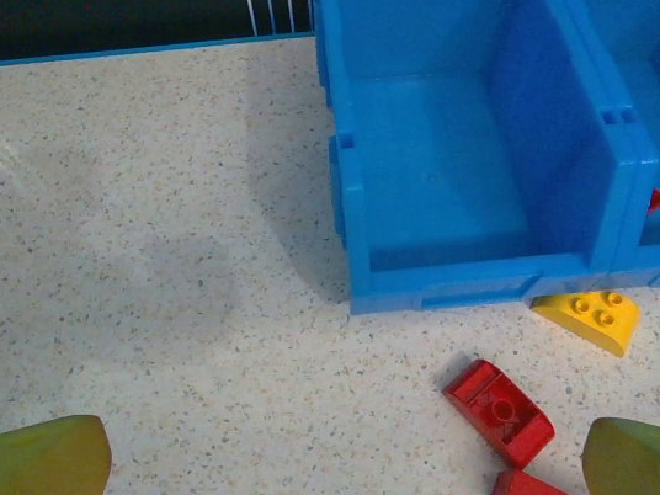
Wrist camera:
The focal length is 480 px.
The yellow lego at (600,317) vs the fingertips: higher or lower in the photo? Higher.
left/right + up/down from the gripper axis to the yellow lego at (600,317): Right 6.4 inches and down 3.6 inches.
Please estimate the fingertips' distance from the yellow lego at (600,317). ~10.5 inches.
